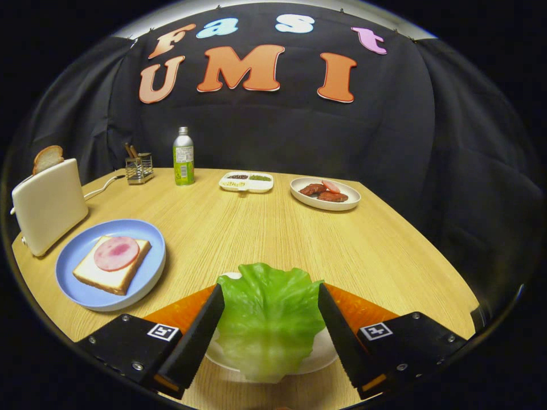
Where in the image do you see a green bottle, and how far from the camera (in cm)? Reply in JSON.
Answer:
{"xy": [183, 156], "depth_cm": 50.2}

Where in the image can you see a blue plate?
(74, 265)

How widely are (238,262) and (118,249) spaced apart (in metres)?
0.19

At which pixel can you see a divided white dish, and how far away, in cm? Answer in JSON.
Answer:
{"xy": [246, 181], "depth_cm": 58.0}

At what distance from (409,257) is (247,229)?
1.058 ft

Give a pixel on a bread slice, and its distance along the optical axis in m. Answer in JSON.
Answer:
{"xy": [122, 276], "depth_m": 0.159}

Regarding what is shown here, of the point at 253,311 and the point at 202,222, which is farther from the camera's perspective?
the point at 202,222

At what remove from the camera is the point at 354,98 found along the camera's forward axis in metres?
0.62

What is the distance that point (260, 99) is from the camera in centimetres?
67.5

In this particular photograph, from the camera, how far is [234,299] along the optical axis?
0.16 meters

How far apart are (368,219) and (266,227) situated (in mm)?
259

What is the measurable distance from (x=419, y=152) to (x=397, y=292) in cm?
80.4

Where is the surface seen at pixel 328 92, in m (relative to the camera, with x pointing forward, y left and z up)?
(0.627, -0.231, 0.549)

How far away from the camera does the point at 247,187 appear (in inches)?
20.67

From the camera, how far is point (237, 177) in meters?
0.61

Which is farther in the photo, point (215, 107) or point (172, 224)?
point (215, 107)

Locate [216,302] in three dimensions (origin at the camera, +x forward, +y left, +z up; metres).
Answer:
(0.119, 0.044, -0.084)

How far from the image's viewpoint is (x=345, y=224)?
1.270 feet

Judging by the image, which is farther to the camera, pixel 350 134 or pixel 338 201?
pixel 350 134

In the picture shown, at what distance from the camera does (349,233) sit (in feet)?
1.15

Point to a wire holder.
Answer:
(139, 168)

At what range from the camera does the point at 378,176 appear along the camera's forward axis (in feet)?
2.55

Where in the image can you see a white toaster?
(48, 208)
